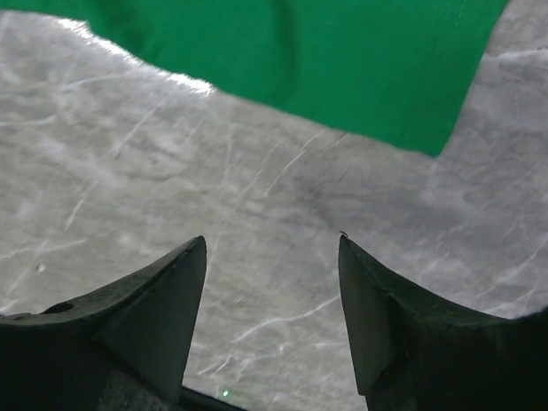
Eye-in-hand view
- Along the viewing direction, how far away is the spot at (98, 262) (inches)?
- 9.4 inches
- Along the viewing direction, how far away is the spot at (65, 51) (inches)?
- 6.7 inches
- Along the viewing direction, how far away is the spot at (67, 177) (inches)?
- 8.2 inches
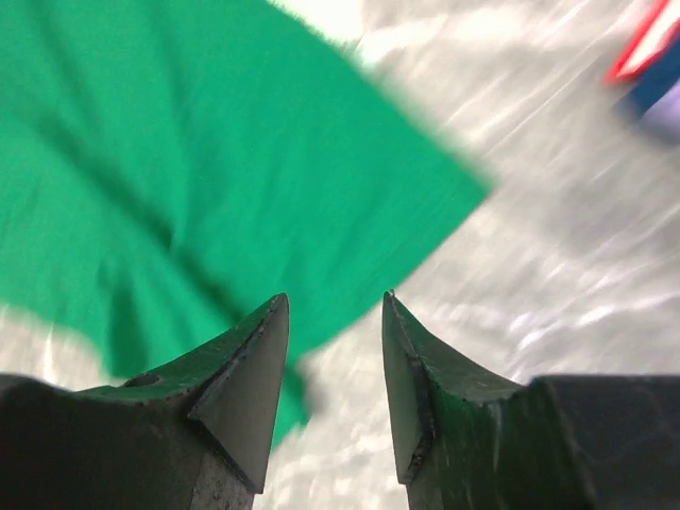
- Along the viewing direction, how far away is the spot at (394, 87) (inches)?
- 9.8 inches
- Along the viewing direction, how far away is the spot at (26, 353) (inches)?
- 15.1 inches
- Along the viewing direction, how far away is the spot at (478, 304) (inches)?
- 11.4 inches
